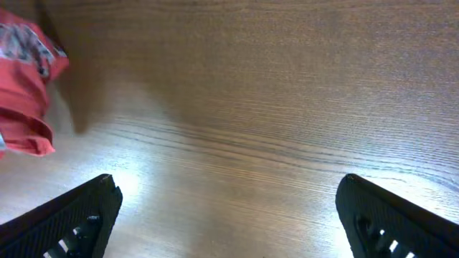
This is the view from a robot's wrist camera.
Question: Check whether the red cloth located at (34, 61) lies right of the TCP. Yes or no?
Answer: No.

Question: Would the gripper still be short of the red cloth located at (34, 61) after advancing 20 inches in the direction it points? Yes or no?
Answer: No.

